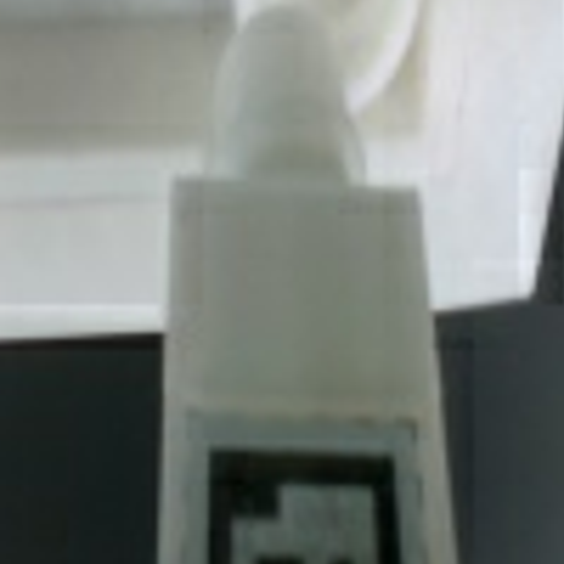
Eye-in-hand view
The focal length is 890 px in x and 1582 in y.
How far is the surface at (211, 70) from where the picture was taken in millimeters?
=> Looks like 185 millimeters.
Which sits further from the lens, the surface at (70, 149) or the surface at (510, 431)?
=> The surface at (510, 431) lies farther out.
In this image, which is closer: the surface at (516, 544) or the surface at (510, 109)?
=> The nearer one is the surface at (510, 109).
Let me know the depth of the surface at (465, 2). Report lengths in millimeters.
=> Close to 166 millimeters.
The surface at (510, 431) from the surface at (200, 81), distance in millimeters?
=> ~113 millimeters
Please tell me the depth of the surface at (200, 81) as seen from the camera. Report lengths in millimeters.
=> Close to 184 millimeters.
